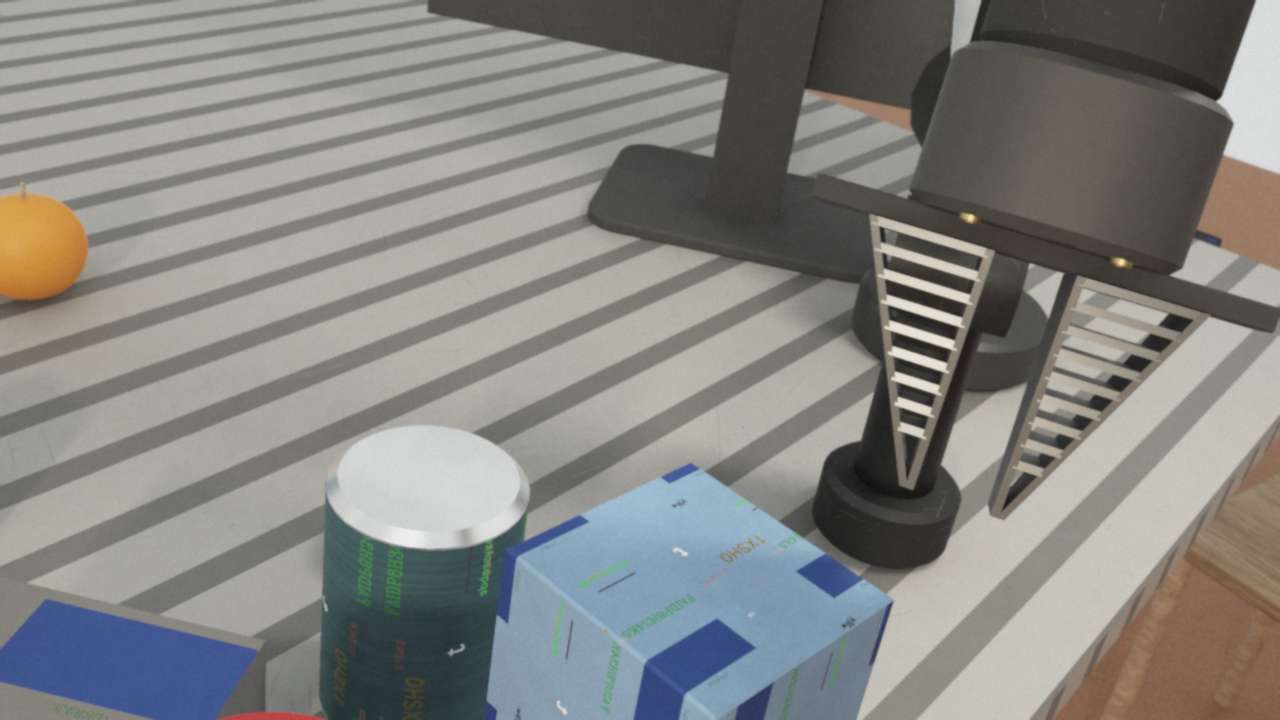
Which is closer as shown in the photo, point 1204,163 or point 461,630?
point 1204,163

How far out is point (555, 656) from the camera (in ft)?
1.017

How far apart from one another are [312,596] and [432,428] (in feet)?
0.401

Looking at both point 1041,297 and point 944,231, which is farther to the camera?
point 1041,297

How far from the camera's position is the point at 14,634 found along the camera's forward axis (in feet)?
1.411

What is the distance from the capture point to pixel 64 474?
2.043 feet

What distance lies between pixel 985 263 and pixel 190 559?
41.4 cm

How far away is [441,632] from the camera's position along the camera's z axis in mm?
471

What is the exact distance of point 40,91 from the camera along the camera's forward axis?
102.3 cm

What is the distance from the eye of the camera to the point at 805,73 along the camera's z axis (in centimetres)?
92.4

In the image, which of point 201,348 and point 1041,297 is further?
point 1041,297

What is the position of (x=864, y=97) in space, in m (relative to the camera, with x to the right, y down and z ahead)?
(0.163, -0.191, 0.951)

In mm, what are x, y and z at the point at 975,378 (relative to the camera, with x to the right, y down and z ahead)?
(208, 12, 814)

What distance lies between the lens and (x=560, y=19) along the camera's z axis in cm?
96.6

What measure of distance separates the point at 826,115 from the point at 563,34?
36.9 cm

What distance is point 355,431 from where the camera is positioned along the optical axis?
68.8 cm

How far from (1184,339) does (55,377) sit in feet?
1.923
